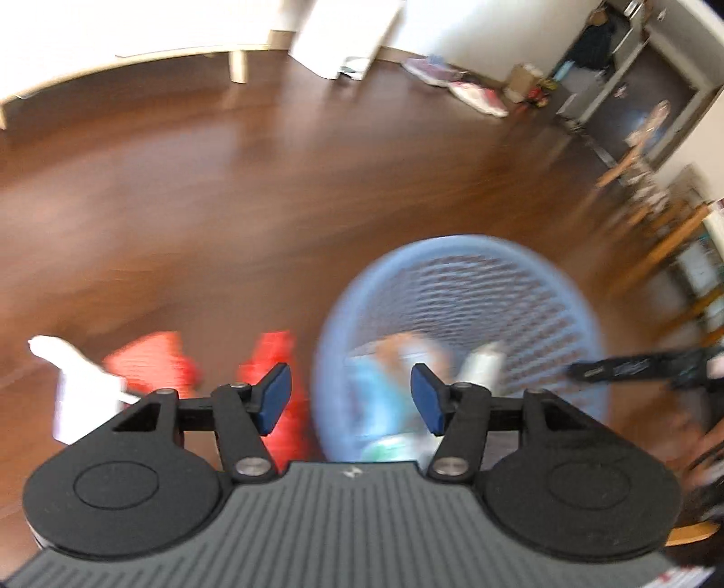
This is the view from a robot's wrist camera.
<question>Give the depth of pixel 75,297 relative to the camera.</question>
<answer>32.1 cm</answer>
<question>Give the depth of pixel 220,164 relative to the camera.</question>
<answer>53.3 cm</answer>
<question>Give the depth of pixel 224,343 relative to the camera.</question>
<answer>38.4 cm</answer>
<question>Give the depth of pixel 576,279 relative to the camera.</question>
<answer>85.6 cm</answer>
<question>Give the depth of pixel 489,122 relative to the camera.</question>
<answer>134.0 cm</answer>
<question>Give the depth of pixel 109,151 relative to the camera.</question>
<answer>44.7 cm</answer>
